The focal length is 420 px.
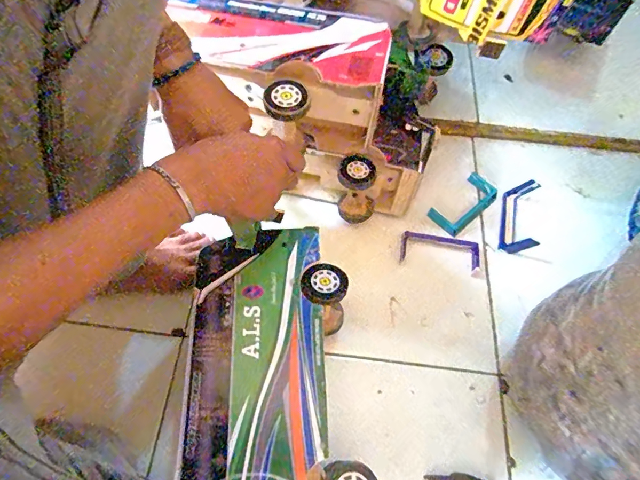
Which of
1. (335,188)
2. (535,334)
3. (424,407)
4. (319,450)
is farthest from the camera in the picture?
(335,188)

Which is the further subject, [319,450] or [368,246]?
[368,246]

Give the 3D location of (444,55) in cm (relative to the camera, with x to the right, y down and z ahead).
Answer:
(18.8, -27.9, 65.2)

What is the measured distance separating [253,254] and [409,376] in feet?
0.81

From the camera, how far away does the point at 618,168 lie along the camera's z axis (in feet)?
2.31

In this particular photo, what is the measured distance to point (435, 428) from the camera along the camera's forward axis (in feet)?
1.64

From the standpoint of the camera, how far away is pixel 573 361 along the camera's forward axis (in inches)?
15.31

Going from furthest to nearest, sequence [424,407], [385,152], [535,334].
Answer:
[385,152], [424,407], [535,334]

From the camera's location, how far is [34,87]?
0.898 feet

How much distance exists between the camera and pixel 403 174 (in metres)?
0.56

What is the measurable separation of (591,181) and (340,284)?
478mm

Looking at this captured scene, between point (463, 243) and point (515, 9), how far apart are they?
297 mm

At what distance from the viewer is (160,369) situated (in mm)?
517

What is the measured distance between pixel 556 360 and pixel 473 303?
17.6cm

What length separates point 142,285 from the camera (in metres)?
0.54

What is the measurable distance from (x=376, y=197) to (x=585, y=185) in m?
0.34

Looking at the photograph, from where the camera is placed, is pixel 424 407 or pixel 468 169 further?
pixel 468 169

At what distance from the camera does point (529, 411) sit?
45.0 centimetres

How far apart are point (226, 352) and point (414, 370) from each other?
24.5 centimetres

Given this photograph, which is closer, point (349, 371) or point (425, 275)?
point (349, 371)

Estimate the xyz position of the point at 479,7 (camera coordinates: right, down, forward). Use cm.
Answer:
(16.3, -23.9, 44.6)

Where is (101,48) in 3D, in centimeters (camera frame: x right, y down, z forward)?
(-14.3, -12.5, 27.0)

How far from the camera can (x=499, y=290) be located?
0.59 metres
